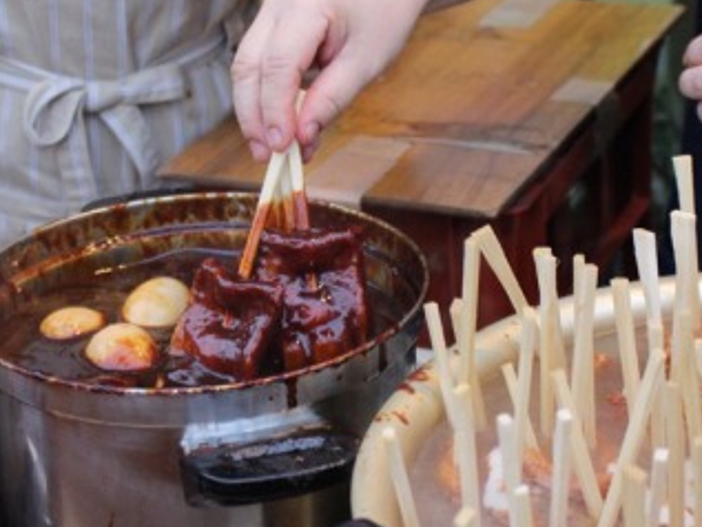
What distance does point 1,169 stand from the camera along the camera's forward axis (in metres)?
2.03

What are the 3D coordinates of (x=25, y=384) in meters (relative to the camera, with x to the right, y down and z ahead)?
(-0.22, 0.08, 0.96)

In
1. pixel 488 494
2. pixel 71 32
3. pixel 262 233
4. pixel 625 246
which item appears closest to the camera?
pixel 488 494

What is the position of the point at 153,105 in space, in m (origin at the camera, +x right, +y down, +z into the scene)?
(-0.28, -0.22, 1.99)

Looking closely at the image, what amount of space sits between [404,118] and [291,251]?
0.90 m

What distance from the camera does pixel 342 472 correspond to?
937 mm

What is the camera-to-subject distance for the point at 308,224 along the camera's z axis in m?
1.16

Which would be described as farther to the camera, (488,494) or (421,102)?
(421,102)

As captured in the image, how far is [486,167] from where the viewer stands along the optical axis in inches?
69.0

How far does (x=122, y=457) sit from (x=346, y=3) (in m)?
0.46

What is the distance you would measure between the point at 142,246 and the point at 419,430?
15.6 inches

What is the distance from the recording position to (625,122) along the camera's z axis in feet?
7.38

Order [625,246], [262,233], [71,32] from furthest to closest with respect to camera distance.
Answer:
[625,246]
[71,32]
[262,233]

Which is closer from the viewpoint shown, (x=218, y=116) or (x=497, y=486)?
(x=497, y=486)

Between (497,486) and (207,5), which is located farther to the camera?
(207,5)

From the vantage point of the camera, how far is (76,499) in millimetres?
997

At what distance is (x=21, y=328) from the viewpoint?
3.74ft

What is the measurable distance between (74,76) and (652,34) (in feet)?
3.00

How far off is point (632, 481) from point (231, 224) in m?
0.59

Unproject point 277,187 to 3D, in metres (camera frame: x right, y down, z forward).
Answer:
(-0.06, -0.06, 1.15)

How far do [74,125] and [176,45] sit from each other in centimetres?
18

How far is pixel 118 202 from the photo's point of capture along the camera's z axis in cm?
124

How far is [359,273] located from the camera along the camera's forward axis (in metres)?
1.08
